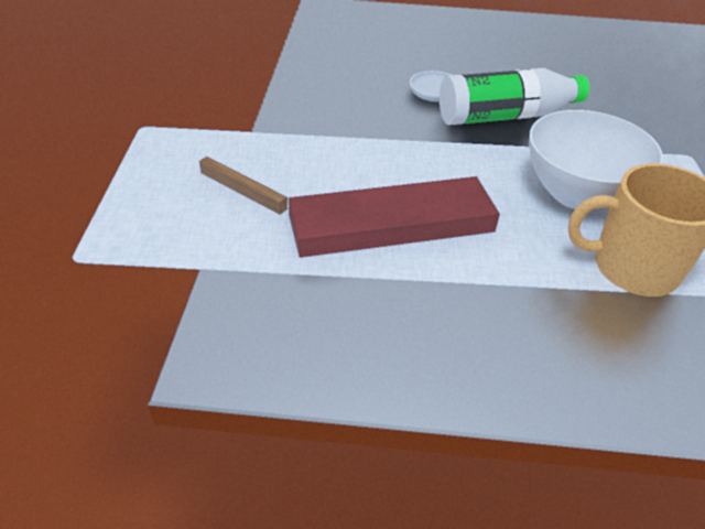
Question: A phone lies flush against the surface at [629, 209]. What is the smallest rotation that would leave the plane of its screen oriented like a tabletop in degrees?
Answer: 90

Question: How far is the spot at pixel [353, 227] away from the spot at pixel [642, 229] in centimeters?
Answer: 23.2

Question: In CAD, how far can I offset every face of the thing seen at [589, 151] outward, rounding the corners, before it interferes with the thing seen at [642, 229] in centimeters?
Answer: 0.5

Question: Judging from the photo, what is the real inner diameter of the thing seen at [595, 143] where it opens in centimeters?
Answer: 11.6

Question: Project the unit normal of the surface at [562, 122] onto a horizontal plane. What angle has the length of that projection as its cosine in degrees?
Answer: 14

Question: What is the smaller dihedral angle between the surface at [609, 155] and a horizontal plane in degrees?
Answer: 56

